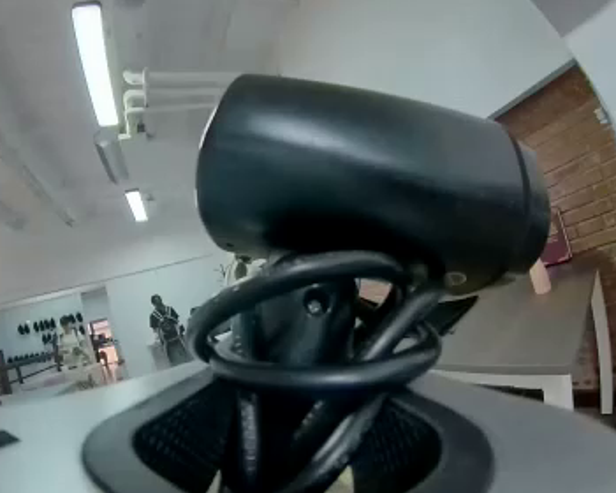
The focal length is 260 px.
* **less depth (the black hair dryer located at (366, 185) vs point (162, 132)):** the black hair dryer located at (366, 185)
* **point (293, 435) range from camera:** 8.2 centimeters
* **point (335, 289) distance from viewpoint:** 8.6 centimeters
